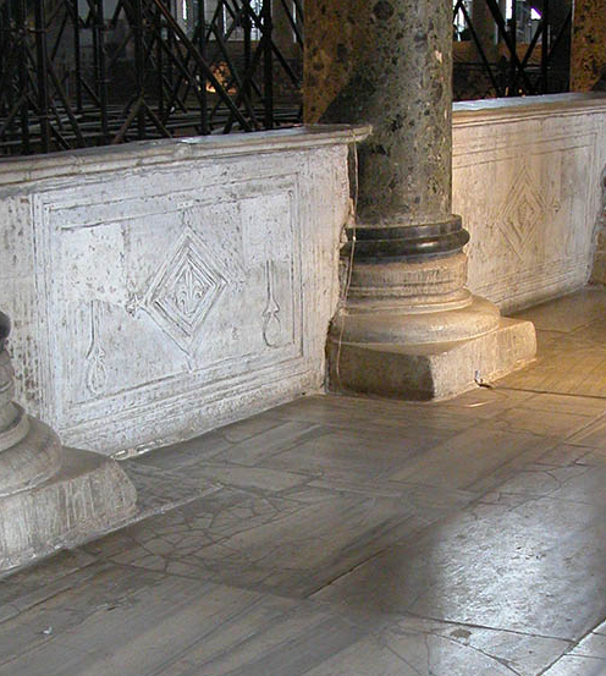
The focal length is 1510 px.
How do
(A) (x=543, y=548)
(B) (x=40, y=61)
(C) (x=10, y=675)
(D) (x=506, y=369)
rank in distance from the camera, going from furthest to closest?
(B) (x=40, y=61), (D) (x=506, y=369), (A) (x=543, y=548), (C) (x=10, y=675)

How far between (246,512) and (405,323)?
1.54 meters

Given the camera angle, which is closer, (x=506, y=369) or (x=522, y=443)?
(x=522, y=443)

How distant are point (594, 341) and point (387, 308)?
3.83 feet

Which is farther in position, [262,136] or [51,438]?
[262,136]

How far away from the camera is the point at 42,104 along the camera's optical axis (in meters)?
8.65

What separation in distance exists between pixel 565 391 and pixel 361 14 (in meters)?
1.52

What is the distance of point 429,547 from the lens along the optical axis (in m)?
3.73

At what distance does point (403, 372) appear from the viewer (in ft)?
17.2

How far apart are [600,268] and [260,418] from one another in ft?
9.74

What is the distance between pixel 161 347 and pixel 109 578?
49.5 inches

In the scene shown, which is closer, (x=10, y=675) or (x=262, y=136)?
(x=10, y=675)

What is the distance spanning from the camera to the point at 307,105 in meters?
5.58

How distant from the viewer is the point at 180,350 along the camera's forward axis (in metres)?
4.76

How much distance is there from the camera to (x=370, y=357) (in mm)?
5310

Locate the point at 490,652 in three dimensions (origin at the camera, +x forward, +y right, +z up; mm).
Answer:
(3094, 385, -644)

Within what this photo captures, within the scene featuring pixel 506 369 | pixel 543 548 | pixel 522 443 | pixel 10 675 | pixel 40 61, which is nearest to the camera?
pixel 10 675

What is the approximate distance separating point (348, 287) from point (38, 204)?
1589mm

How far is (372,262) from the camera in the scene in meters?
5.45

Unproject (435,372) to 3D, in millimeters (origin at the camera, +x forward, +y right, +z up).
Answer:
(5189, 457, -118)

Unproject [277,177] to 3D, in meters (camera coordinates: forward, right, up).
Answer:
(5.11, -0.08, 0.54)

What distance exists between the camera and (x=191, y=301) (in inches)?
188

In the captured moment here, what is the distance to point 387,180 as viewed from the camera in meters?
5.43
